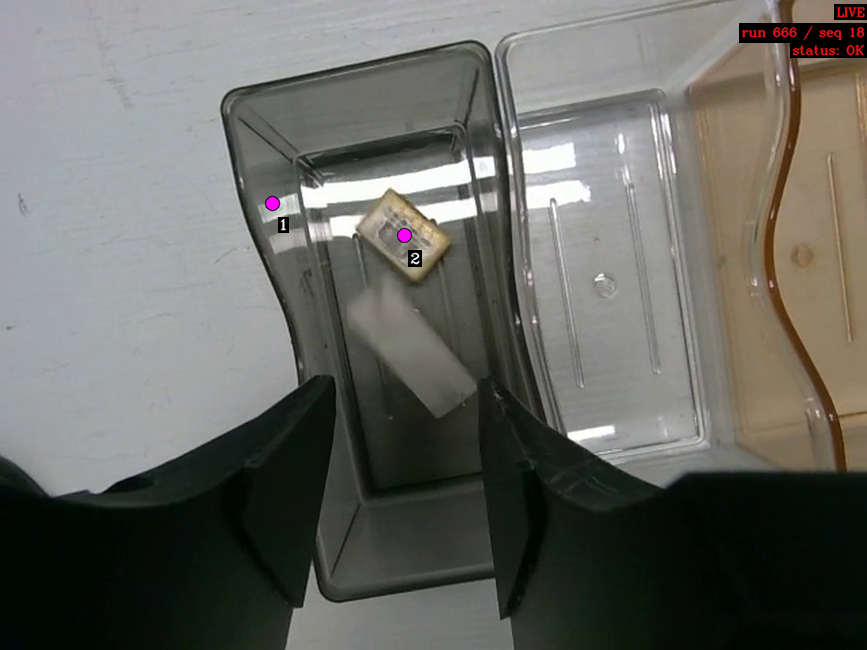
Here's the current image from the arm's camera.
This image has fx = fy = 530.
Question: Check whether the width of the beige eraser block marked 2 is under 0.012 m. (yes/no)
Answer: no

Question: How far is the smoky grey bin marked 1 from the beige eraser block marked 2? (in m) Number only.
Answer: 0.053

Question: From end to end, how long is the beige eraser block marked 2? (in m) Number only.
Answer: 0.032

